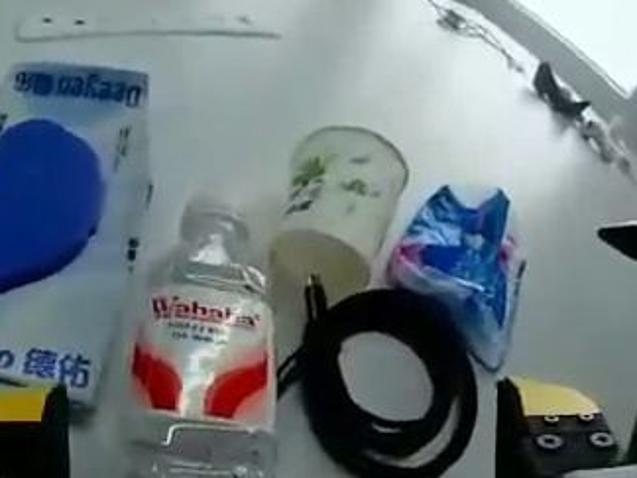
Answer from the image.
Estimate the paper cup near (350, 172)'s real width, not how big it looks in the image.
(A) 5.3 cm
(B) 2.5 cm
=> A
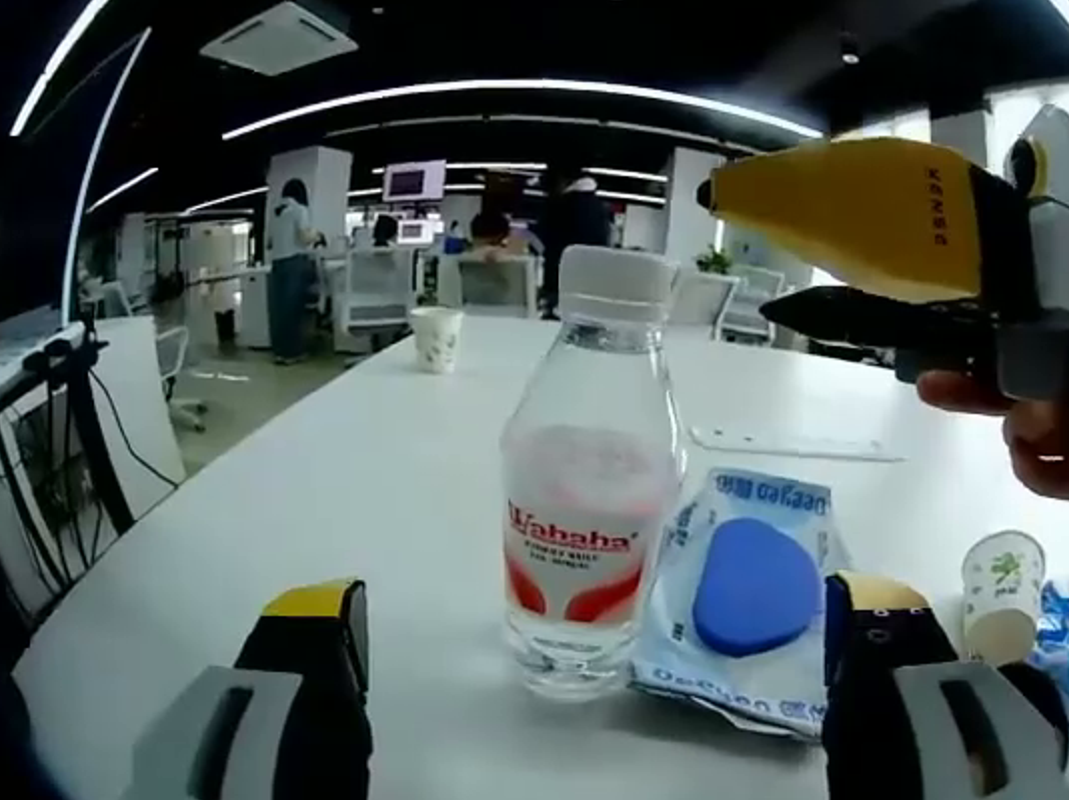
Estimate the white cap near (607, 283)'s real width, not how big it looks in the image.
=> 1.7 cm.
